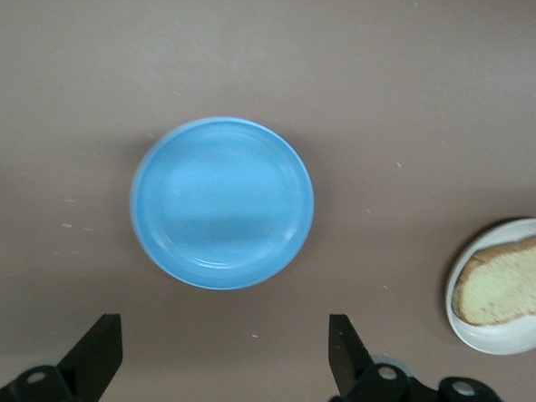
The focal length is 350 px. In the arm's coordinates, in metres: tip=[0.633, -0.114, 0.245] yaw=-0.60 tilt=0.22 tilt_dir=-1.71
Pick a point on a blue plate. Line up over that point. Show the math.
Blue plate: at (222, 200)
Spot straight below the gripper: (217, 183)
Error right in the picture ~ 0.005 m
Error up in the picture ~ -0.020 m
Picture right, in the arm's axes = (cos(yaw), sin(yaw)) = (cos(-0.60), sin(-0.60)) = (0.825, -0.565)
Picture up, in the arm's axes = (-sin(yaw), cos(yaw)) = (0.565, 0.825)
Move = error right * picture right + error up * picture up = 0.005 * (0.825, -0.565) + (-0.020) * (0.565, 0.825) = (-0.007, -0.019) m
New position = tip + move = (0.633, -0.114) + (-0.007, -0.019) = (0.626, -0.133) m
Length of the move = sqrt((-0.007)**2 + (-0.019)**2) = 0.02025 m
Lined up to begin with (within 0.02 m)? 0.02025 >= 0.02, so no
